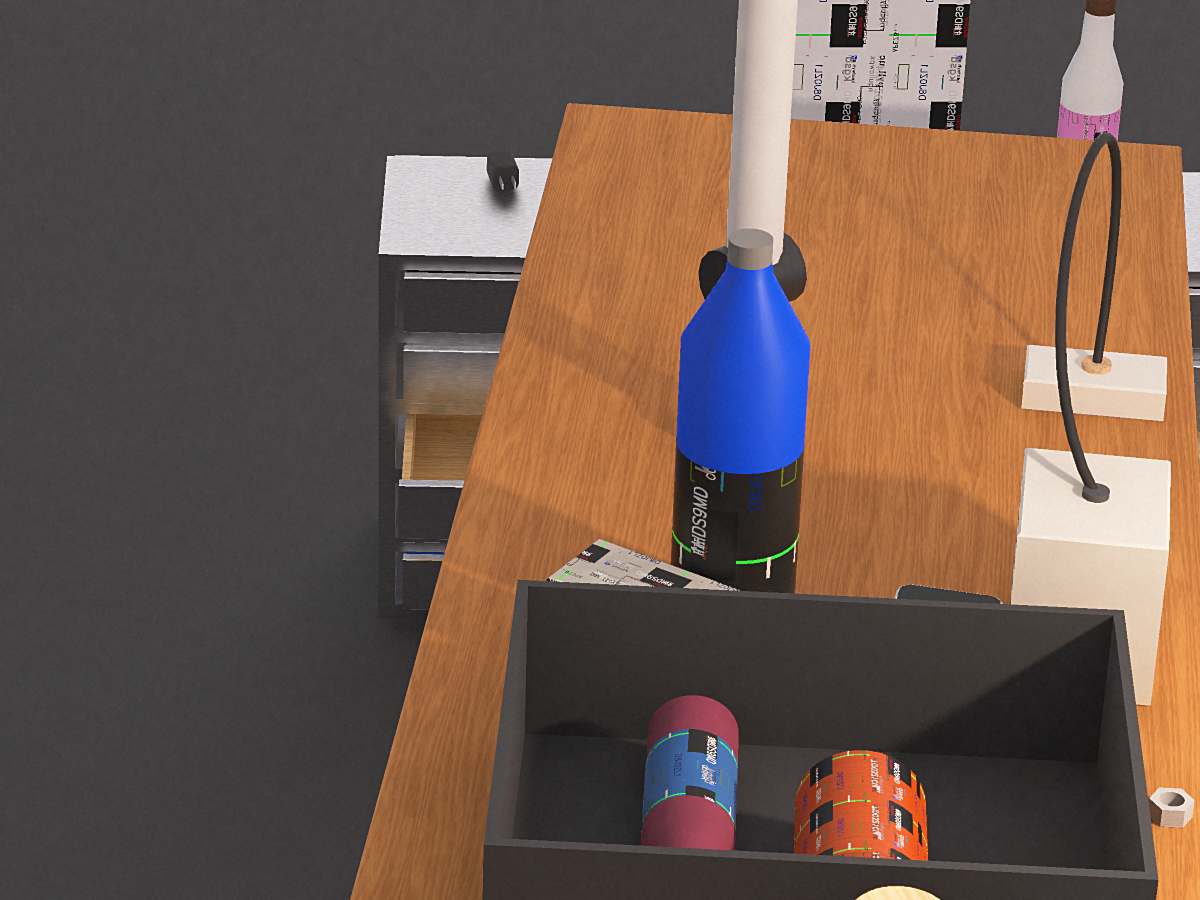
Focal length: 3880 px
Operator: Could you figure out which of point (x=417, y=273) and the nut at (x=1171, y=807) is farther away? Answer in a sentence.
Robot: The more distant is point (x=417, y=273).
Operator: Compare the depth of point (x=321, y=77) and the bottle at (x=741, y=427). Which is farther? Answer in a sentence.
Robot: Point (x=321, y=77) is further.
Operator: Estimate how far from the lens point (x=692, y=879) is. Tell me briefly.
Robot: Roughly 7.6 feet.
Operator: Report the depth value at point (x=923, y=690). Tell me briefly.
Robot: 8.5 feet.
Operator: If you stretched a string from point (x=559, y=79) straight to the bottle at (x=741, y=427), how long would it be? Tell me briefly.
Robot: About 8.5 feet, straight-line.
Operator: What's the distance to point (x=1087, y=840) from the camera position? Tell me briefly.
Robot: 8.3 feet or so.
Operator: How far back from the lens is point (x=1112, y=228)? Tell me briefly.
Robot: Roughly 9.8 feet.
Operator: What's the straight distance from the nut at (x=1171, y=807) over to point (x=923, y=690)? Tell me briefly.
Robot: 0.6 feet
